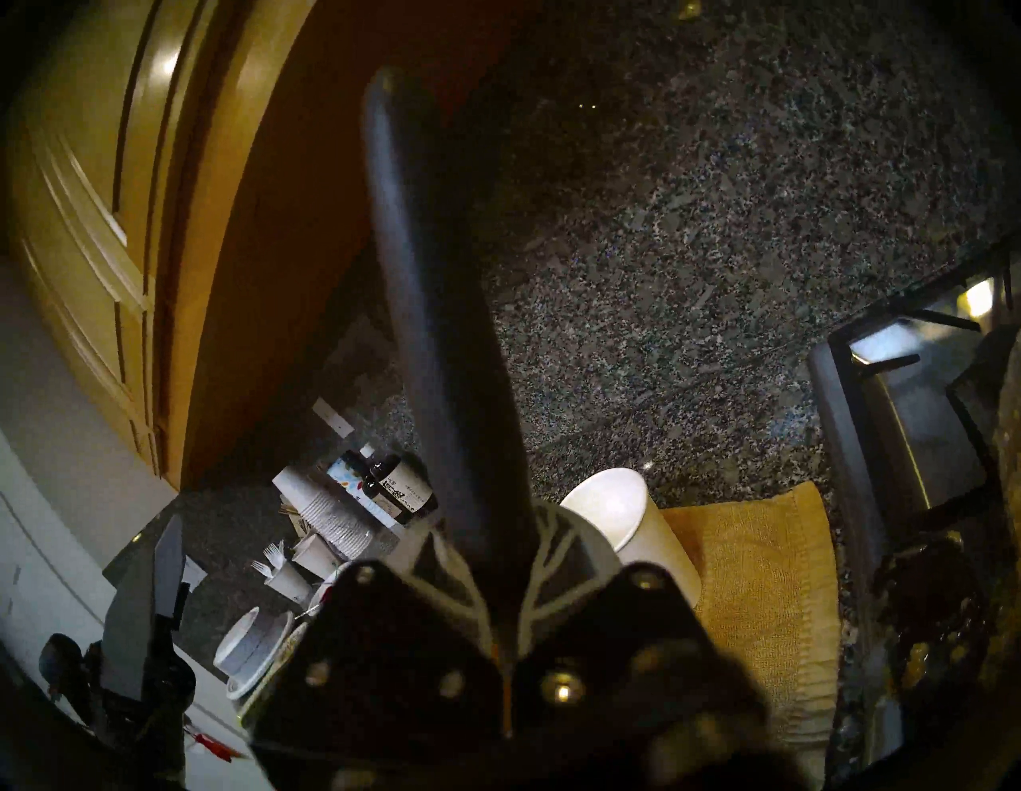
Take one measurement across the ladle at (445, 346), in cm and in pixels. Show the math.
Real size ≈ 2.1 cm
Edge pixels: (400, 358), (495, 334)
Size in pixels = √((495 − 400)² + (358 − 334)²) = 98 px
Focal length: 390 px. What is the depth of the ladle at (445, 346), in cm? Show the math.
Distance = focal length × real size ÷ size in pixels = 390 × 2.1 ÷ 98 = 8.4 cm
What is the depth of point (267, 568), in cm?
103.5
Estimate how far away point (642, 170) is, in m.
0.387
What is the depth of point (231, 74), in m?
0.196
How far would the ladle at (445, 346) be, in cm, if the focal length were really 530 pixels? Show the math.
Distance = focal length × real size ÷ size in pixels = 530 × 2.1 ÷ 98 = 11.4 cm
